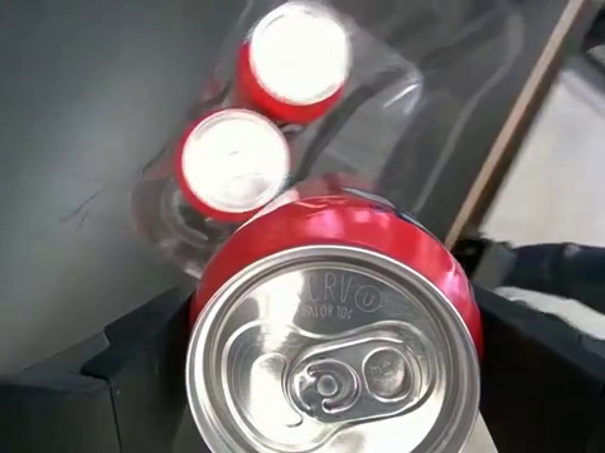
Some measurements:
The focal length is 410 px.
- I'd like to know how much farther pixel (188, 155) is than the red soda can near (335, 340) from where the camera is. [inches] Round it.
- ~5 inches.
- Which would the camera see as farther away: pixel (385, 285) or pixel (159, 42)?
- Pixel (159, 42).
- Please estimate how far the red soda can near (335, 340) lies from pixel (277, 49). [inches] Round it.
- ~7 inches.
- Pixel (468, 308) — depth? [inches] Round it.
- ~3 inches.
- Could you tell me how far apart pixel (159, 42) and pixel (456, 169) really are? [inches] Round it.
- ~11 inches.
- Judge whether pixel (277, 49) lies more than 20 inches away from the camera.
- No.
